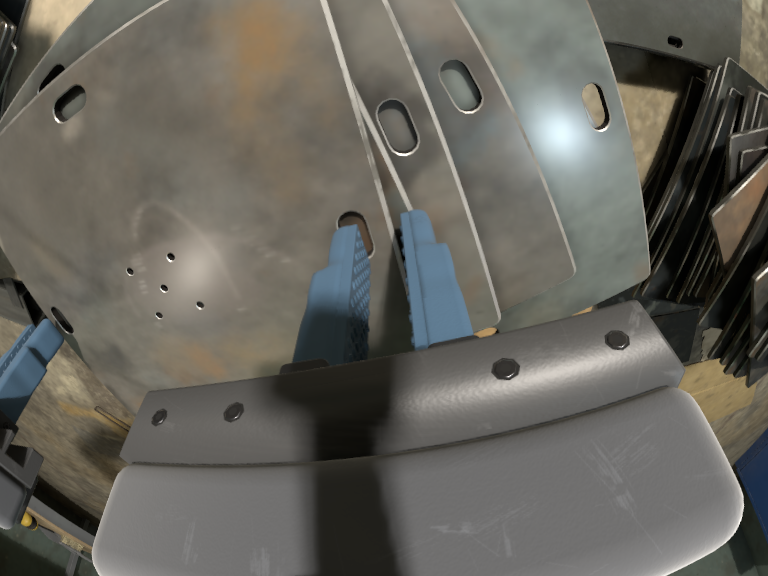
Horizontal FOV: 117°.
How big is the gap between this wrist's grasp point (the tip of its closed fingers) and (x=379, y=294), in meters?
0.038

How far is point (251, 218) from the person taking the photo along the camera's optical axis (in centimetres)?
15.6

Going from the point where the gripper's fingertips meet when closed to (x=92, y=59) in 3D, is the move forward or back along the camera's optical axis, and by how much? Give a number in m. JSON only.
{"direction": "back", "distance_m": 0.046}

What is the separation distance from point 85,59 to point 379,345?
20.6 cm

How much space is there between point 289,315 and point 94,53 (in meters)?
0.160

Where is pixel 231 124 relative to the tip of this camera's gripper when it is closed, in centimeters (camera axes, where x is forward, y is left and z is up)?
(-2.1, 6.0, 4.5)

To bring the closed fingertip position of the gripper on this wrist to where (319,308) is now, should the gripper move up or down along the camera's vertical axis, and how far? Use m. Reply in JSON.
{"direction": "down", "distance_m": 0.026}

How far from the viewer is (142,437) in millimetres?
65

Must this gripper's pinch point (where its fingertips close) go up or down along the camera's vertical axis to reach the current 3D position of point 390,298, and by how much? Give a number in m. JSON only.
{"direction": "down", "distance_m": 0.025}

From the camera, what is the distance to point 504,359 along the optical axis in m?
0.060

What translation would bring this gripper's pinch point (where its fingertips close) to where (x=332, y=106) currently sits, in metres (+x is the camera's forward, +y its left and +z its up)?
(-0.023, 0.019, 0.048)

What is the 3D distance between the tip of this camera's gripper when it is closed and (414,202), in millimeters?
27

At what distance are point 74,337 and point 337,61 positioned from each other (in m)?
0.248

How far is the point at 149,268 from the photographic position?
0.170 metres

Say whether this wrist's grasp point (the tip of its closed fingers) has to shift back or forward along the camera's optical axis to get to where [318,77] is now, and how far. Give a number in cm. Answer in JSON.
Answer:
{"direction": "back", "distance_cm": 3.0}

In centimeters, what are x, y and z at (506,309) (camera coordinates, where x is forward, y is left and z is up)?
(21.2, -7.2, -1.3)

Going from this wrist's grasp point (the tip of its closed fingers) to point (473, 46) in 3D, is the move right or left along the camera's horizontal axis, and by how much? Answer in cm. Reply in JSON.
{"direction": "right", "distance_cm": 3.6}

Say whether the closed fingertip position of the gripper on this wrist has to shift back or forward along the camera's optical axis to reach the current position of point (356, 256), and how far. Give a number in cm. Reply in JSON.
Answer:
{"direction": "back", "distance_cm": 2.2}

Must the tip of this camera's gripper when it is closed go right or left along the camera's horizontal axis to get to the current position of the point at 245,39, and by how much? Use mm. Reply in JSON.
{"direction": "left", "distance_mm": 51}

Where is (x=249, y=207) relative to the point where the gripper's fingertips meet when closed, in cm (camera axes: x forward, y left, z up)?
(0.1, 5.8, 1.5)
